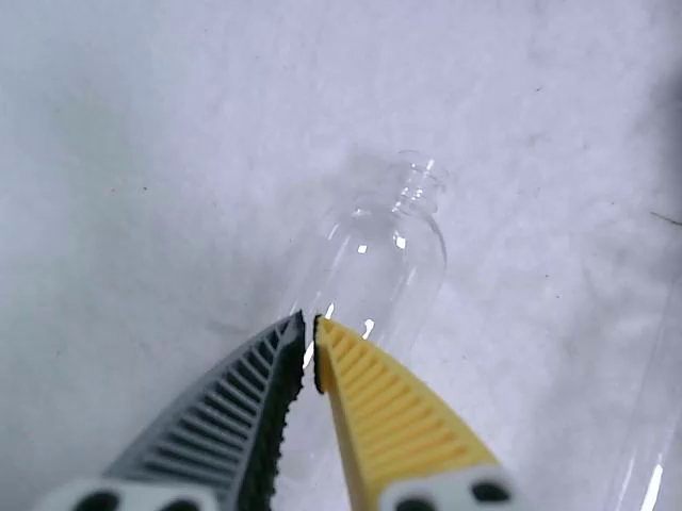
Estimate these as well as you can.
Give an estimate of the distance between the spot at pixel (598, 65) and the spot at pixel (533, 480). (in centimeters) About 14.9 cm apart.
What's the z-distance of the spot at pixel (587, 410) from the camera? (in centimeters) Somewhere near 15.5 cm.
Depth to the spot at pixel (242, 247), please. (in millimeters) Somewhere near 177 mm.
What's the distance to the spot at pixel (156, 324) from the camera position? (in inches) 6.8 in from the camera.
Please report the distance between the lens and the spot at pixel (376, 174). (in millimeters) Roughly 178 mm from the viewpoint.
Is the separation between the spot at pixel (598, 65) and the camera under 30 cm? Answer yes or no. yes
